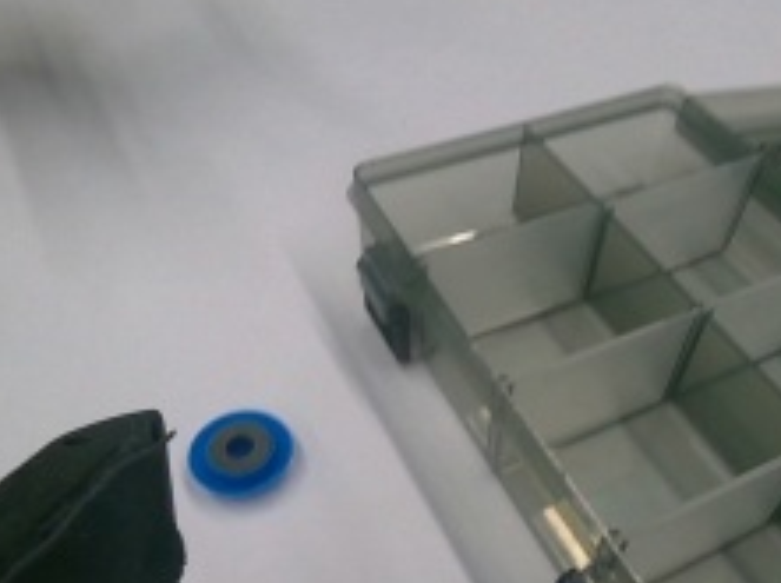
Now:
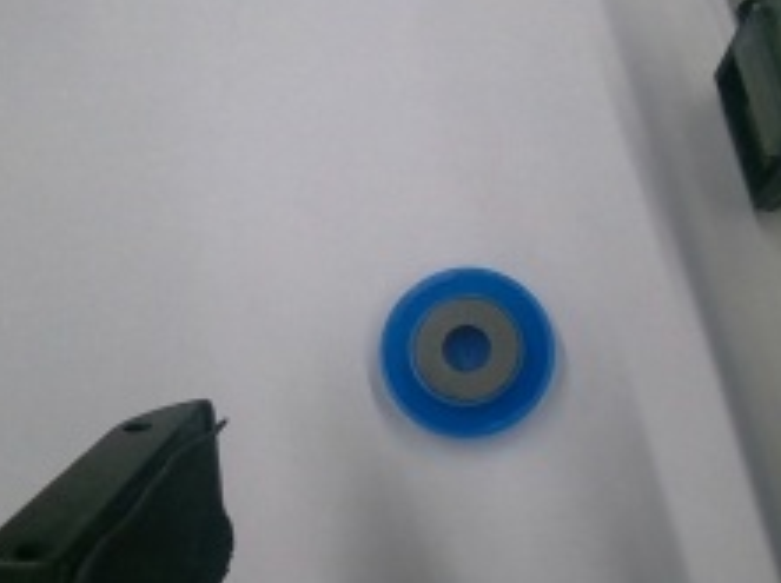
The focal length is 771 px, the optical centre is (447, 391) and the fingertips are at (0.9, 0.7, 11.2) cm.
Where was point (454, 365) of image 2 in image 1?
[233, 456]
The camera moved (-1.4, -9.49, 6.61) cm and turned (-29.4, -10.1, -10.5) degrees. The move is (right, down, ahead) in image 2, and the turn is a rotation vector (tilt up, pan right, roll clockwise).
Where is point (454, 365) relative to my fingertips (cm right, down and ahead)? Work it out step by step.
Same point in image 1: (233, 456)
Lens distortion: small
With the camera's turn undone = (233, 456) rotated by (29.4, 10.1, 10.5) degrees = (391, 12)
Disparity in y = 12 − 365 = -353 px
Pixels from centre = 12 − 391 = -379 px
Depth = (focal length × move down − pixels from centre × move ahead) / disparity = (771 × (-9.49) − (-379) × 6.61) / (-353) = (-7316.79 − (-2505.19)) / (-353) = -4811.6 / (-353) = 13.6 cm
Right of the camera = (x − centre x) × depth / focal length = (454 − 447) × 13.6 / 771 = 0.1 cm
Down from the camera = (y − centre y) × depth / focal length = (365 − 391) × 13.6 / 771 = -0.5 cm
Offset = (right, down, depth) − fingertips = (0.1, -0.5, 13.6) − (0.9, 0.7, 11.2) = (-0.8, -1.2, 2.4) cm
Between the fingers? no
